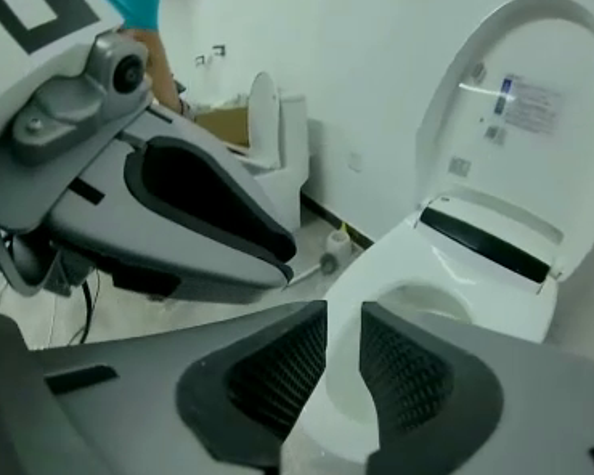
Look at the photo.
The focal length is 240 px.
Prompt: How distant is the lid @ (x=538, y=132) from the bowl @ (x=432, y=283)?
Response: 395 mm

Prompt: For this image, determine the depth of the bowl @ (x=432, y=283).
Response: 472 mm

Prompt: Which has the larger depth value, the surface at (x=350, y=255) or the lid @ (x=538, y=132)?
Response: the surface at (x=350, y=255)

Prompt: How far away does the surface at (x=495, y=119) sit from the point where this was shot?
Response: 373 mm

